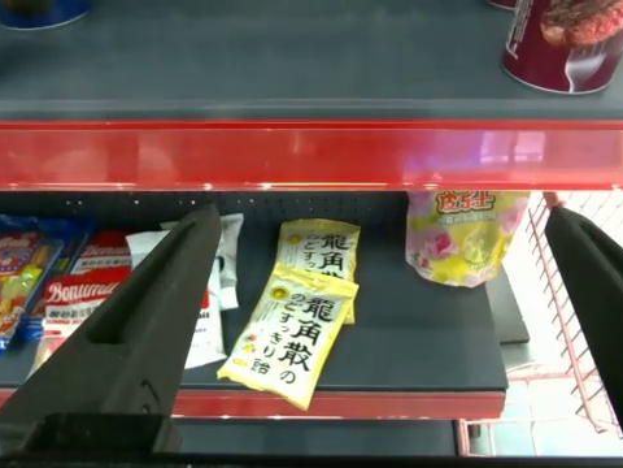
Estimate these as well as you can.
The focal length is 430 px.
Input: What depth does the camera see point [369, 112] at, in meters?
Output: 0.240
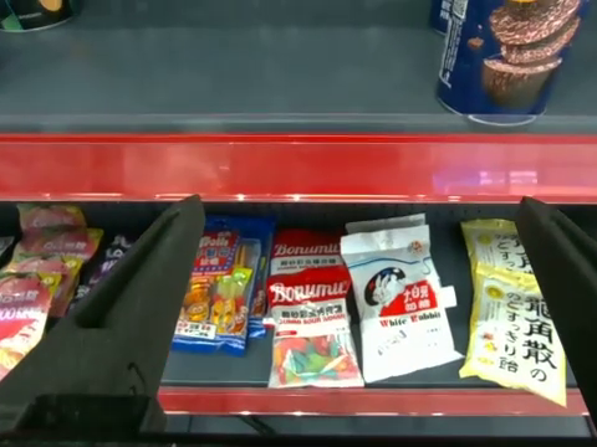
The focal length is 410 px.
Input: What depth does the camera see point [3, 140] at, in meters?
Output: 0.253
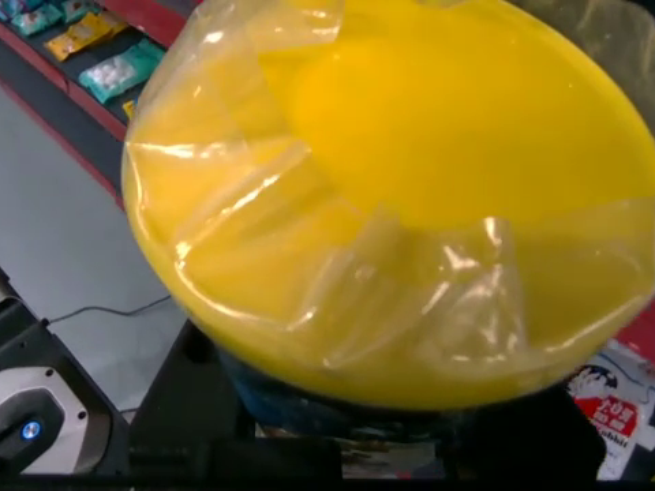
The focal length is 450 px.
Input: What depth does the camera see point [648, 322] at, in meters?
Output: 0.308
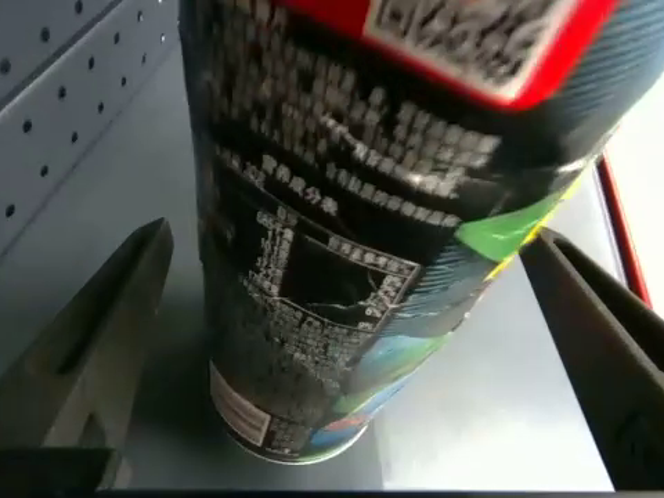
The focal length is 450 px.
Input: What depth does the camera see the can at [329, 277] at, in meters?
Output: 0.077
